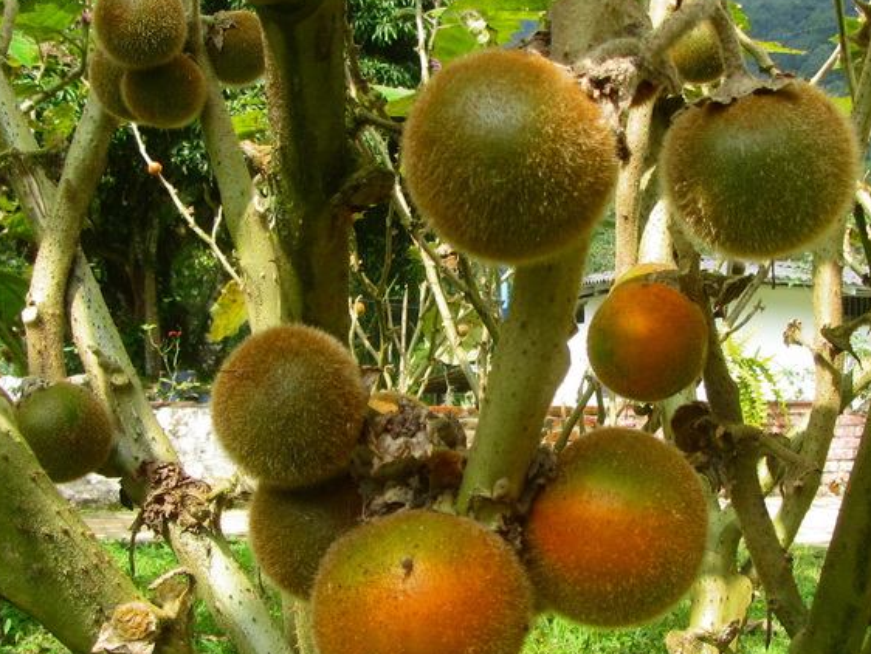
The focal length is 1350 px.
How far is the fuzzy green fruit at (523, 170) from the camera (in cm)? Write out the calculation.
Opposite edges: (401, 157), (619, 157)
Real span ≈ 5.2 cm
Span in pixels = 619 - 401 = 218 px
Distance = focal length · real span / span in pixels = 1350 · 5.2 / 218 = 32.2 cm
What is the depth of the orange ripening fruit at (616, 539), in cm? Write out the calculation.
Opposite edges: (616, 427), (616, 627)
Real span ≈ 5.4 cm
Span in pixels = 627 - 427 = 200 px
Distance = focal length · real span / span in pixels = 1350 · 5.4 / 200 = 36.5 cm
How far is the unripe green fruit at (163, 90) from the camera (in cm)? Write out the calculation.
Opposite edges: (121, 90), (207, 90)
Real span ≈ 3.7 cm
Span in pixels = 207 - 121 = 86 px
Distance = focal length · real span / span in pixels = 1350 · 3.7 / 86 = 58.1 cm
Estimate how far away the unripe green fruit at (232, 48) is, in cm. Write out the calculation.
Opposite edges: (235, 10), (235, 87)
Real span ≈ 3.5 cm
Span in pixels = 87 - 10 = 77 px
Distance = focal length · real span / span in pixels = 1350 · 3.5 / 77 = 61.4 cm
